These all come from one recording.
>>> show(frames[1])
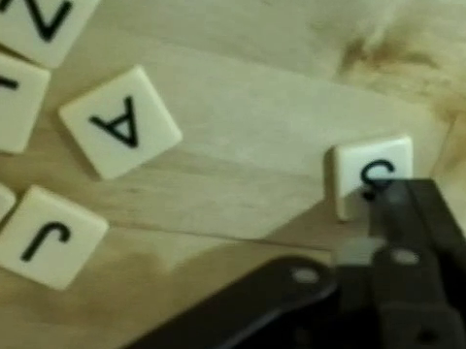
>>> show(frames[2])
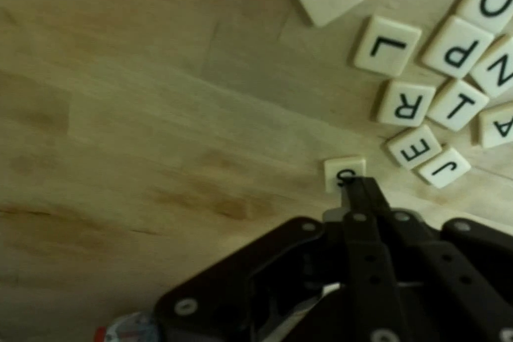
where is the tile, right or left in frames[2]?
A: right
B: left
A
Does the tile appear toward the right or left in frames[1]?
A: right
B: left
B
